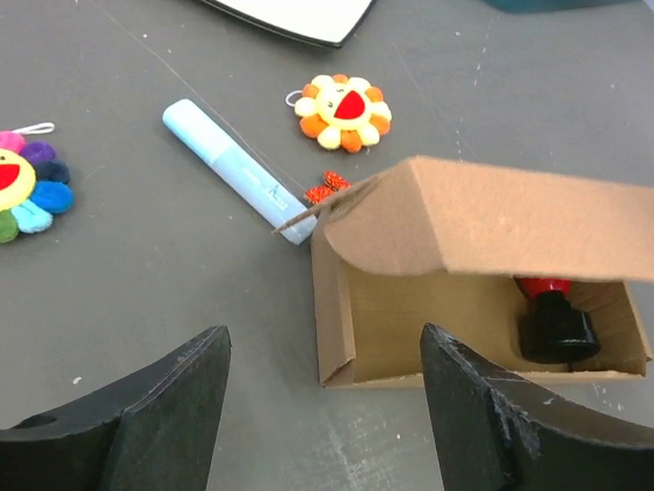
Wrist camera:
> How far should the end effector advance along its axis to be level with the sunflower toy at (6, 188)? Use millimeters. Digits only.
101
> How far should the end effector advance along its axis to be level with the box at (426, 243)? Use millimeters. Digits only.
21
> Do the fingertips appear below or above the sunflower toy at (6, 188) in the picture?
below
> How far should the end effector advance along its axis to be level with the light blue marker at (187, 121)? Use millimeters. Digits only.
170
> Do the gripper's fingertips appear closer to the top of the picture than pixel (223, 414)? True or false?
true
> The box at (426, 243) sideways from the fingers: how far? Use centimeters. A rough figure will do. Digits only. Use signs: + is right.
3
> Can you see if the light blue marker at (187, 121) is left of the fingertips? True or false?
true
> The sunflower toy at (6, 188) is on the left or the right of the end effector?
left
